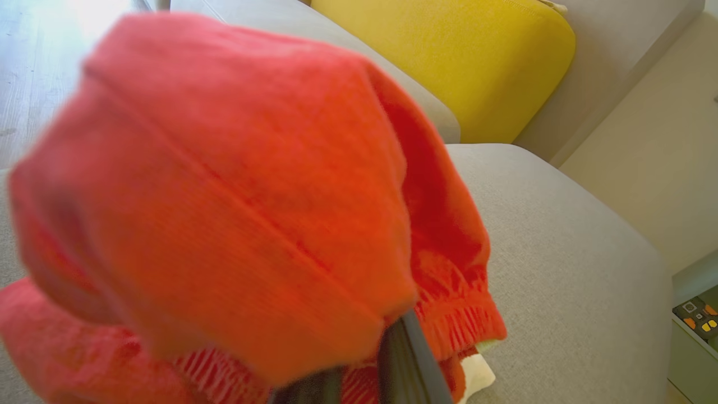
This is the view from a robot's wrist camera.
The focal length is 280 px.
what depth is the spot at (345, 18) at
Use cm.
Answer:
111.9cm
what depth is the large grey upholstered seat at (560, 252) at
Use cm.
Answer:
36.4cm
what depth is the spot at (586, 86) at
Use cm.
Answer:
81.5cm
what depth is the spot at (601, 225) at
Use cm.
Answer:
47.1cm
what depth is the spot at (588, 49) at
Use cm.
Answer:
79.0cm
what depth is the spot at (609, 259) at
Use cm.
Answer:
39.5cm
